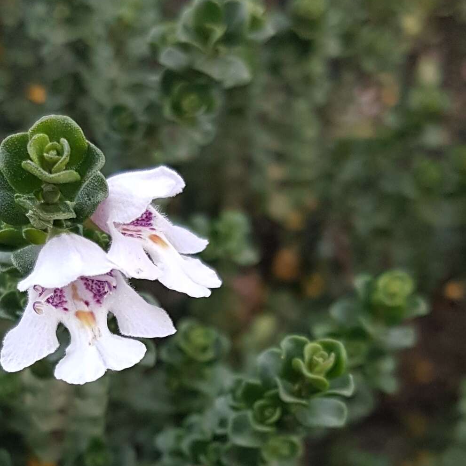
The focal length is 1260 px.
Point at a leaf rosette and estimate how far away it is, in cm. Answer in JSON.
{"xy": [45, 177], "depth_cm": 12.9}
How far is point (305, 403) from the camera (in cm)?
16.3
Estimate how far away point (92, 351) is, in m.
0.140
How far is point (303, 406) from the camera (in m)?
0.164
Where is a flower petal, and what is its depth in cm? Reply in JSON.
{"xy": [66, 262], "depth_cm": 13.1}
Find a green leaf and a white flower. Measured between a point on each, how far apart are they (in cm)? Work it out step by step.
Green leaf: pixel (15, 161), depth: about 13.3 cm
White flower: pixel (82, 325), depth: about 14.2 cm
Gap in the image plane: about 1.8 cm
Depth gap = 14.2 - 13.3 = 0.9 cm
Distance = sqrt(gap in the image plane^2 + depth gap^2) = sqrt(1.8^2 + 0.9^2) = 2.0 cm
